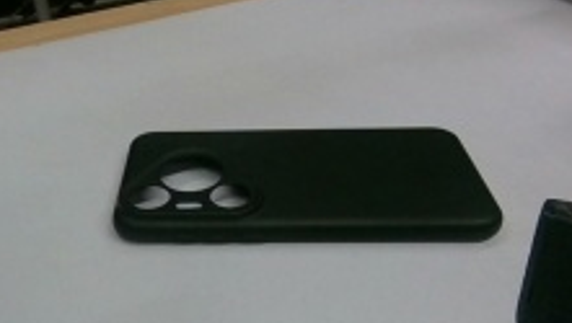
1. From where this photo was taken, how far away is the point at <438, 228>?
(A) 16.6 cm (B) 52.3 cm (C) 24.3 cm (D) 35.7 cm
C
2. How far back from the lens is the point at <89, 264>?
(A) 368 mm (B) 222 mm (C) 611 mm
B
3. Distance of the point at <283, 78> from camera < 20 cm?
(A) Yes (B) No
B
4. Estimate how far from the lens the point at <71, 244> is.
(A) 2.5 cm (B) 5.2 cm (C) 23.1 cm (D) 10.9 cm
C
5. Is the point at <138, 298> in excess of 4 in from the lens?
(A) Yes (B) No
A
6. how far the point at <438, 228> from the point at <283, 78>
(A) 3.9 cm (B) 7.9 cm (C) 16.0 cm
C
